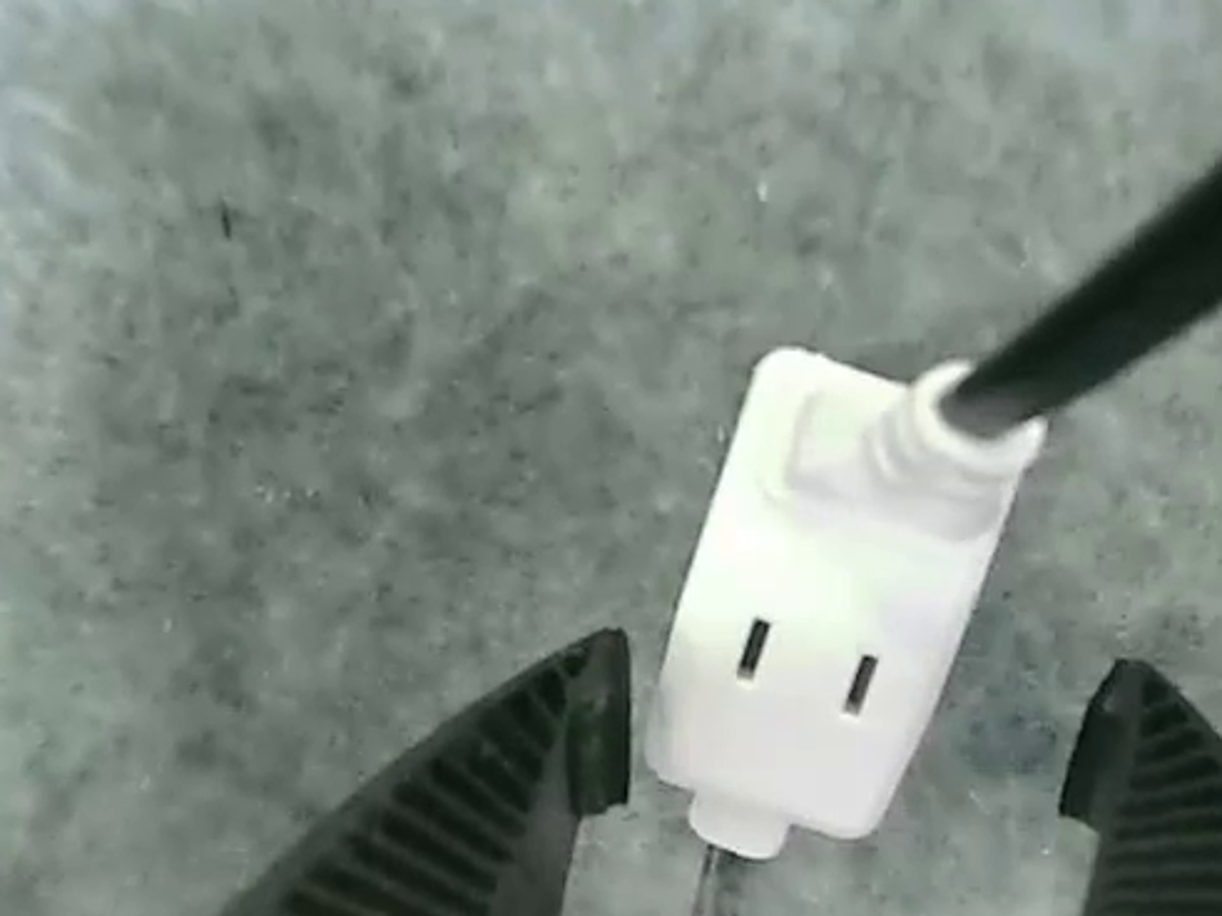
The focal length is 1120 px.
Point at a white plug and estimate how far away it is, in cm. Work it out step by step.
Position in the image: (854, 526)
Edge pixels: (697, 548), (953, 651)
Apparent size = sqrt((953 - 697)^2 + (651 - 548)^2) = 276 px
Real size ≈ 2.8 cm
Depth = focal length * real size / apparent size = 1120 * 2.8 / 276 = 11.4 cm
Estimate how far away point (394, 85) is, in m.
0.133
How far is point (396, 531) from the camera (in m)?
0.139
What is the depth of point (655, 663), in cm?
14.1
